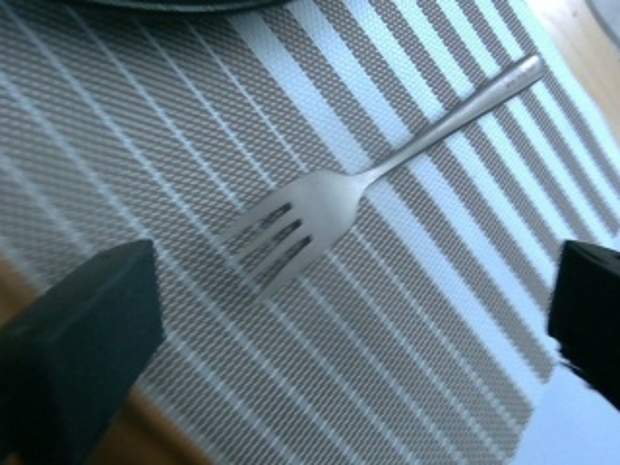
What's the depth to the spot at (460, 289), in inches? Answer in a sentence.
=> Along the camera's viewing axis, the spot at (460, 289) is 6.0 in out.
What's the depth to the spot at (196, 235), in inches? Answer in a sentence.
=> Along the camera's viewing axis, the spot at (196, 235) is 4.4 in out.
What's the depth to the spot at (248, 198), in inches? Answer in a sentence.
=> Along the camera's viewing axis, the spot at (248, 198) is 4.8 in out.
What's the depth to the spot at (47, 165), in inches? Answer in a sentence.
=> Along the camera's viewing axis, the spot at (47, 165) is 3.9 in out.
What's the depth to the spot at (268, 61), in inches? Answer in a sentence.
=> Along the camera's viewing axis, the spot at (268, 61) is 5.1 in out.
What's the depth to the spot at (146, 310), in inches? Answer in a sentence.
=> Along the camera's viewing axis, the spot at (146, 310) is 3.1 in out.
